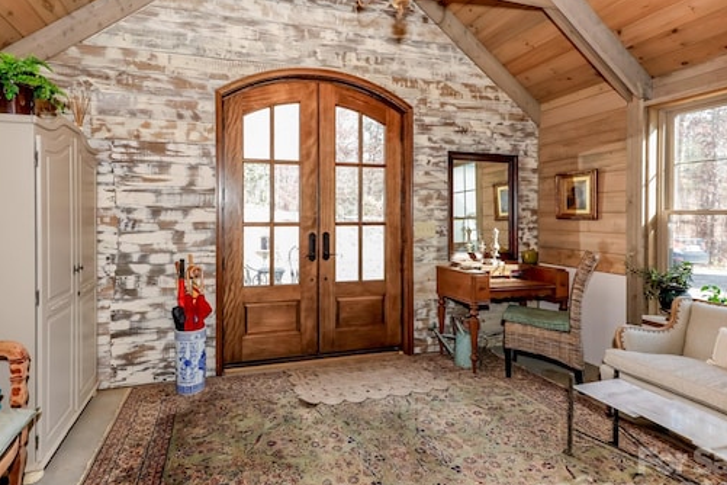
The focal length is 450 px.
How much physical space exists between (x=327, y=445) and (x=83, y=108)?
2.89 metres

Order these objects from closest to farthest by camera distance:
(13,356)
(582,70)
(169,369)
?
(13,356)
(169,369)
(582,70)

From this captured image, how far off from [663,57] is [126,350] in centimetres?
468

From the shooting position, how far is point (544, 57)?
4.17 metres

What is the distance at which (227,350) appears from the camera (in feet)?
12.2

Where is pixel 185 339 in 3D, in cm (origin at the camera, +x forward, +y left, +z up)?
(319, 130, -70)

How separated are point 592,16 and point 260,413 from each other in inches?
150

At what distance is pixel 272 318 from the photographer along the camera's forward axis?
3.86 meters

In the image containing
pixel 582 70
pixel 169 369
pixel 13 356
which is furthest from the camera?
pixel 582 70

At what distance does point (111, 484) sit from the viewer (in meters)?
2.17

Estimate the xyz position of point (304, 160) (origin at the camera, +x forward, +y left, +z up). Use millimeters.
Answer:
(3879, 528, 722)

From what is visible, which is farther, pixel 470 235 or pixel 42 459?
pixel 470 235

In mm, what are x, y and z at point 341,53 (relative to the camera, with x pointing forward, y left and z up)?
(3938, 200, 1694)

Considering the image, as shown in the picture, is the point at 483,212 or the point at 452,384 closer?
the point at 452,384

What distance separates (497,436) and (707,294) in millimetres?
2049

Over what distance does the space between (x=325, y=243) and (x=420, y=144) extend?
1.30m

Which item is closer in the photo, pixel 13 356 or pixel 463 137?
pixel 13 356

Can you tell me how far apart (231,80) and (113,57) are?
0.89m

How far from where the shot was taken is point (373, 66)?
407 centimetres

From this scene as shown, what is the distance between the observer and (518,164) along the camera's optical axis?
4741 millimetres

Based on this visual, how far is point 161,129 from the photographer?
132 inches

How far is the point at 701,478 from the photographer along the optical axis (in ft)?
8.04

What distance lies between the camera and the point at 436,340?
4403mm
